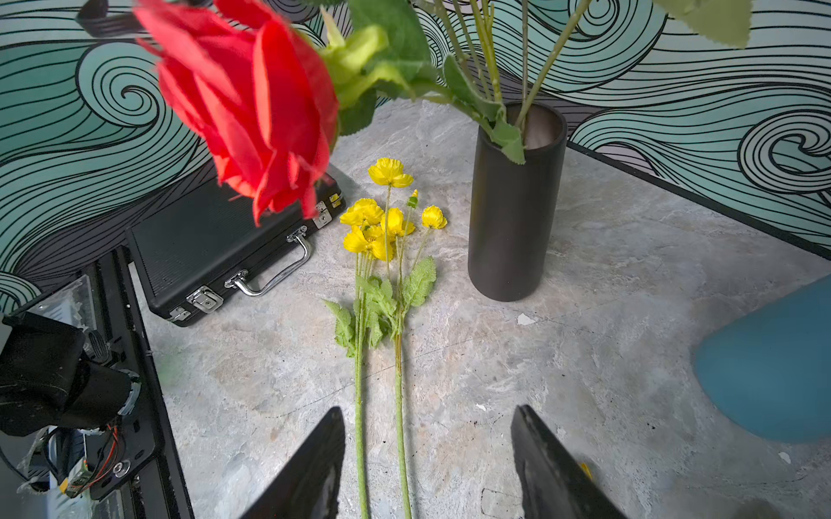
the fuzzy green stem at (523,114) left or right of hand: right
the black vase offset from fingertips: right: 7.9 centimeters; up: 2.1 centimeters; forward: 19.2 centimeters
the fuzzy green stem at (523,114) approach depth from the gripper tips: 22.2 centimeters
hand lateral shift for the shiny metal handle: left: 27.9 centimeters
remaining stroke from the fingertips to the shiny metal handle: 30.1 centimeters
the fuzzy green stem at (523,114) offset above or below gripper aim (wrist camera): up: 7.8 centimeters
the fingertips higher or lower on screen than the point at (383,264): lower
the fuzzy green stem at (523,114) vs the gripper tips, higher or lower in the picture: higher
